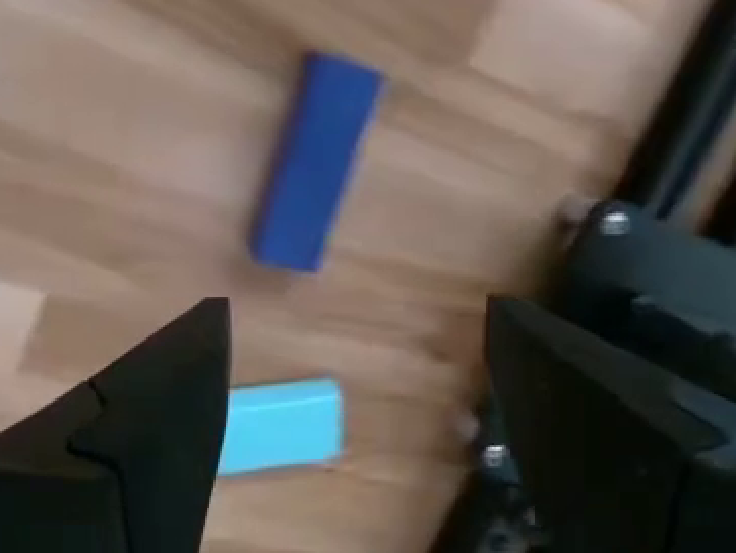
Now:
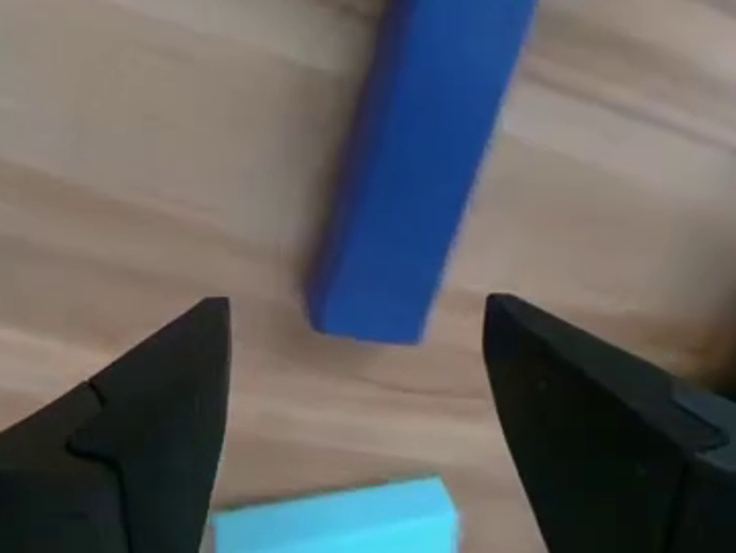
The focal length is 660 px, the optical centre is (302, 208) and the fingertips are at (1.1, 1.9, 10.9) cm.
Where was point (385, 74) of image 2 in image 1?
[300, 115]
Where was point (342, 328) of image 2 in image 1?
[271, 260]
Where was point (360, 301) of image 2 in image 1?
[284, 245]
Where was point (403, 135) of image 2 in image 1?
[308, 147]
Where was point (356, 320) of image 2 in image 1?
[281, 256]
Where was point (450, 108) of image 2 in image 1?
[334, 135]
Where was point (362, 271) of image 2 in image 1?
[284, 223]
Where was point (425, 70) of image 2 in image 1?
[320, 112]
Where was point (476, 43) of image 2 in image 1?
[350, 103]
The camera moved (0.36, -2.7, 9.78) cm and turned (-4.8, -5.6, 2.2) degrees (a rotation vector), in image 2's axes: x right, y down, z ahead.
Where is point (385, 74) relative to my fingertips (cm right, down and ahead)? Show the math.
Match in image 1: (300, 115)
Lens distortion: small
Without the rotation = (300, 115) rotated by (4.8, 5.6, -2.2) degrees = (360, 56)
Parallax in x = 360 - 385 = -25 px
Pixels from centre = 360 - 302 = 58 px
Depth = (focal length × move right - pixels from centre × move ahead) / parallax = (660 × 0.36 - 58 × 9.78) / (-25) = (237.6 - 567.24) / (-25) = -329.64 / (-25) = 13.2 cm
Right of the camera = (x - centre x) × depth / focal length = (385 - 302) × 13.2 / 660 = 1.7 cm
Down from the camera = (y - centre y) × depth / focal length = (74 - 208) × 13.2 / 660 = -2.7 cm
Offset = (right, down, depth) - fingertips = (1.7, -2.7, 13.2) - (1.1, 1.9, 10.9) = (0.6, -4.6, 2.3) cm
Is that point where the fingertips would close? no
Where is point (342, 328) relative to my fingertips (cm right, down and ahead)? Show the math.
Match in image 1: (271, 260)
Lens distortion: small
Without the rotation = (271, 260) rotated by (4.8, 5.6, -2.2) degrees = (337, 204)
Parallax in y = 204 - 328 = -124 px
Pixels from centre = 204 - 208 = -4 px
Depth = (focal length × move down - pixels from centre × move ahead) / parallax = (660 × (-2.7) - (-4) × 9.78) / (-124) = (-1782 - (-39.12)) / (-124) = -1742.88 / (-124) = 14.1 cm
Right of the camera = (x - centre x) × depth / focal length = (342 - 302) × 14.1 / 660 = 0.9 cm
Down from the camera = (y - centre y) × depth / focal length = (328 - 208) × 14.1 / 660 = 2.6 cm
Offset = (right, down, depth) - fingertips = (0.9, 2.6, 14.1) - (1.1, 1.9, 10.9) = (-0.2, 0.7, 3.2) cm
Is that point where the fingertips would close? no
